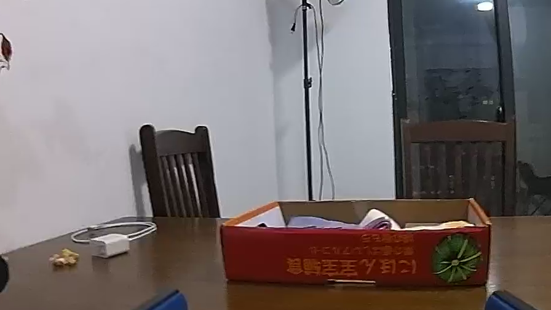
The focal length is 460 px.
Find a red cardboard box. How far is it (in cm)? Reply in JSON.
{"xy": [269, 251], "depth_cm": 54.8}
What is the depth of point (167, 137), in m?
1.23
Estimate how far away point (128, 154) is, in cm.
110.7
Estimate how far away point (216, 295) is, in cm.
50.3
